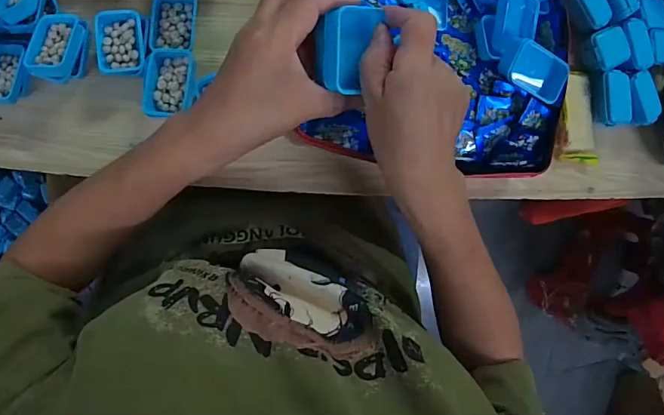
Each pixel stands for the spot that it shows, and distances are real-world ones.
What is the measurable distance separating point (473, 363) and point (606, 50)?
34.8 centimetres

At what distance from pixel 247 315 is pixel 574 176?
0.392 m

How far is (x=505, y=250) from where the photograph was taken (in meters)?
1.300

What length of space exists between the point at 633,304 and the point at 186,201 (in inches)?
37.46

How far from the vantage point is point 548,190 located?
46.6cm

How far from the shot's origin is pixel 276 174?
0.408 meters

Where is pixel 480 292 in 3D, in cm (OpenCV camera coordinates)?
(11.7, 6.9, 34.9)

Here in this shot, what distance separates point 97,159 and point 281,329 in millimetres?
259

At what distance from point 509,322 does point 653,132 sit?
1.094 feet

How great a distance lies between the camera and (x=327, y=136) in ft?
1.320

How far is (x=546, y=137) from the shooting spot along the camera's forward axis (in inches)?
15.95

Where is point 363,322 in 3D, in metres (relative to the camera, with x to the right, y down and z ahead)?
(0.021, 0.075, 0.292)

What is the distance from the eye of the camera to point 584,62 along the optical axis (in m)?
0.444

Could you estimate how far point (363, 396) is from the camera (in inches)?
9.85

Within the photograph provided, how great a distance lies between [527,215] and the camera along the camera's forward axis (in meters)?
0.835

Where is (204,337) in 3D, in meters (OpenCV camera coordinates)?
(-0.071, 0.077, 0.252)

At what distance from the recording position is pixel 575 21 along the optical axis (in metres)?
0.447

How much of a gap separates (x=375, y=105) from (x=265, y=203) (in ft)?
0.535
